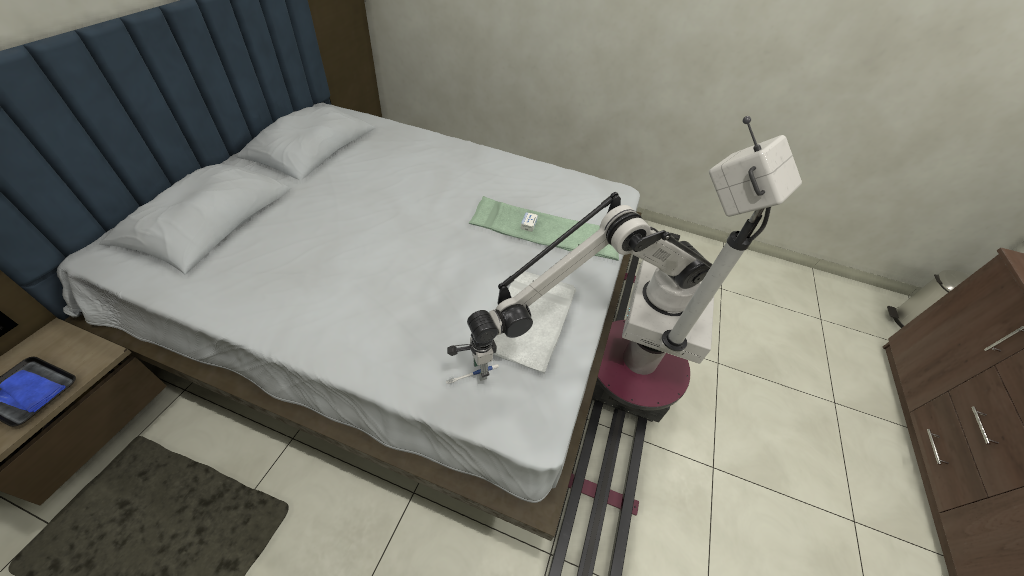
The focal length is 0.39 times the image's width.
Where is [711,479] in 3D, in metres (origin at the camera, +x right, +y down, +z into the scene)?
(0.896, 0.860, 1.888)

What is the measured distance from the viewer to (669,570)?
64.65 inches

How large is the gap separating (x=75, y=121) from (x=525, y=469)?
201.4cm

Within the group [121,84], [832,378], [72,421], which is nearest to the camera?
[72,421]

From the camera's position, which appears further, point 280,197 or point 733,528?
point 280,197

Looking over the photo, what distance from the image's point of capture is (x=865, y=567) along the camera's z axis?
1.705 meters

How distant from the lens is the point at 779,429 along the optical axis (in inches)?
81.78

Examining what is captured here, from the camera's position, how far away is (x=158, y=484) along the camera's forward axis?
168.9 centimetres

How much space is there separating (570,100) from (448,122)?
37.59 inches

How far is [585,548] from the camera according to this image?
1.646 meters

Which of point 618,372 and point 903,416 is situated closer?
point 618,372

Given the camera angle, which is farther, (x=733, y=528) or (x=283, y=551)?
(x=733, y=528)

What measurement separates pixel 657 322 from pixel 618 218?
56.6 cm

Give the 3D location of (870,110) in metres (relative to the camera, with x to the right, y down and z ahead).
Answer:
(1.866, -0.924, 2.188)

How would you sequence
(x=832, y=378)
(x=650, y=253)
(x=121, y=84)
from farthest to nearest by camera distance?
(x=832, y=378), (x=121, y=84), (x=650, y=253)

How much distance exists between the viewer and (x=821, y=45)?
2079 millimetres

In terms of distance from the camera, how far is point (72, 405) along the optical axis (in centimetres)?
164.1

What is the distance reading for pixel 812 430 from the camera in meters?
2.088

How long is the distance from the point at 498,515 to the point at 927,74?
277.2 centimetres

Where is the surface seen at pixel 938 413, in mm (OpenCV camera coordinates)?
(1987, 585, 1959)

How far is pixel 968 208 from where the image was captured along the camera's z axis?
2.334m

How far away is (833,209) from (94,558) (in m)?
3.930

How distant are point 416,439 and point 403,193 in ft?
3.923
